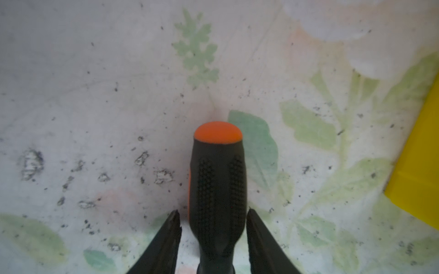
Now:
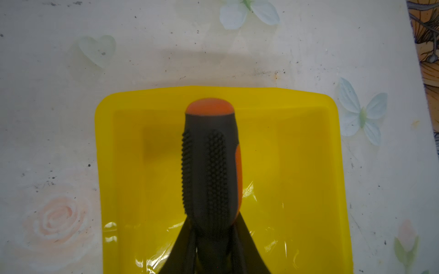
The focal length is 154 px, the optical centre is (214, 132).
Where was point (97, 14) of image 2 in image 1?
out of view
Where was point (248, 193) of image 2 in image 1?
out of view
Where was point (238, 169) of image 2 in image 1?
moved
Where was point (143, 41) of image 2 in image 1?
out of view
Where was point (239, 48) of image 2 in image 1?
out of view
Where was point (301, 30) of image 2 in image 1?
out of view
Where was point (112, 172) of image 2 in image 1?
out of view
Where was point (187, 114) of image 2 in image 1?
moved
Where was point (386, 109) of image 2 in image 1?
out of view
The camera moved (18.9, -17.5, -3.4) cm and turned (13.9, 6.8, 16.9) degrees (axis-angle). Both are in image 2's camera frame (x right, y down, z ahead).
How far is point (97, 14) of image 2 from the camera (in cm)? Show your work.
In image 1: out of view, so can't triangulate
Depth ≈ 16.6 cm
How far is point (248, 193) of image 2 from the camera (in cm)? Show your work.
In image 1: out of view, so can't triangulate
Depth ≈ 18.8 cm
